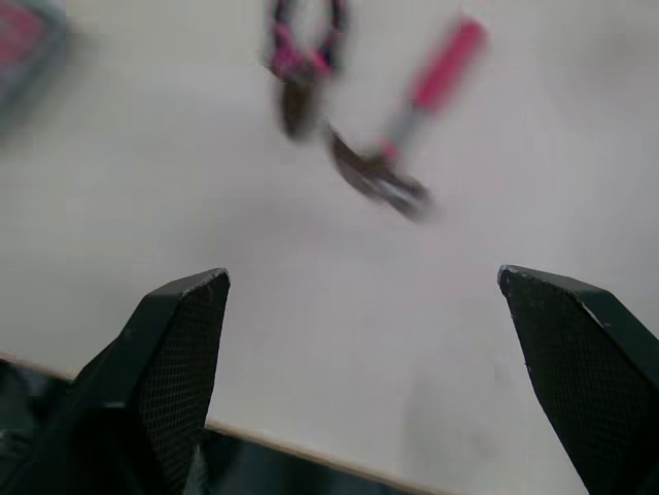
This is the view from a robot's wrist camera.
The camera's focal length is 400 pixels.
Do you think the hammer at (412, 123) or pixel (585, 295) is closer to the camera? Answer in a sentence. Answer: Pixel (585, 295) sits closer.
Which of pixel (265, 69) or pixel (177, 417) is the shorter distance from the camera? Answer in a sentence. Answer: Pixel (177, 417) is closer to the camera.
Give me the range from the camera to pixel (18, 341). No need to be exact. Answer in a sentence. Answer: Its depth is about 199 millimetres.
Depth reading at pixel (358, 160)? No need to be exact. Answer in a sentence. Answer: The depth is 246 millimetres.
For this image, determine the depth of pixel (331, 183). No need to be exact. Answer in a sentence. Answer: I'd estimate 246 millimetres.
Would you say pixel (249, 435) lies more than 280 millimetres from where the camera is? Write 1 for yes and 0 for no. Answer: 0
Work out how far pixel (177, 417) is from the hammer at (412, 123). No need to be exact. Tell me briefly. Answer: Just about 235 millimetres.
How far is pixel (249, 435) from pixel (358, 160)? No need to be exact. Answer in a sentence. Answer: It comes to 163 millimetres.
